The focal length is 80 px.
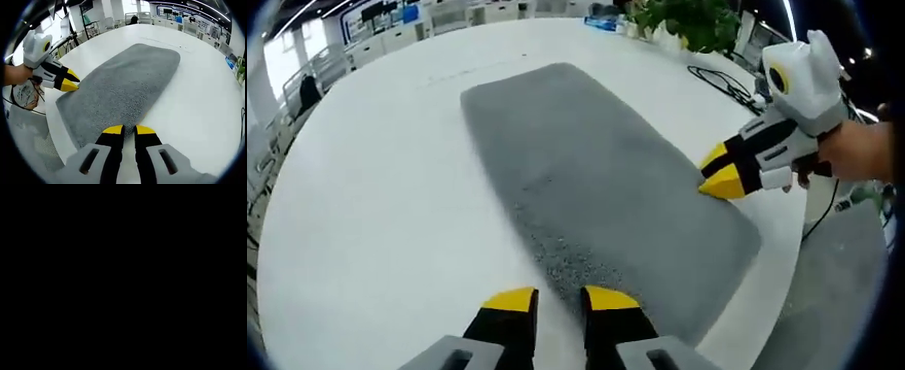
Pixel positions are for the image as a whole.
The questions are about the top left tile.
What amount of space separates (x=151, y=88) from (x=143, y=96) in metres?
0.024

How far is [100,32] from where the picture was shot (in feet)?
7.836

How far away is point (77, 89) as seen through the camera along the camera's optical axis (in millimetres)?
181

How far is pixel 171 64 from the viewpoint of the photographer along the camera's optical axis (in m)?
0.192

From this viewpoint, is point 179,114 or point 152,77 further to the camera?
point 152,77

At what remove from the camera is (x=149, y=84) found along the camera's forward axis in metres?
0.155

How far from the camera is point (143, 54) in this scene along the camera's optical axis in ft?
0.751

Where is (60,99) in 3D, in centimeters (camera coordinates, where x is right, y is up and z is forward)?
(-17.3, -2.7, 16.0)

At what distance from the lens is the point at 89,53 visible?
1.144 feet

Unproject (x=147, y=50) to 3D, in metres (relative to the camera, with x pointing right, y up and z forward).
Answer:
(0.071, 0.132, 0.244)

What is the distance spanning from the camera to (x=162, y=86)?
157 mm

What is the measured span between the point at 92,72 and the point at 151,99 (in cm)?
17.3

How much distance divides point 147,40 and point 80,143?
48.0 centimetres

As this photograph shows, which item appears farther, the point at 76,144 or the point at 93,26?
the point at 93,26

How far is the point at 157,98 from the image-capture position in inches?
6.14

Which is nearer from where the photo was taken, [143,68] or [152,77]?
[152,77]

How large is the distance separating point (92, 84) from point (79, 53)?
365mm
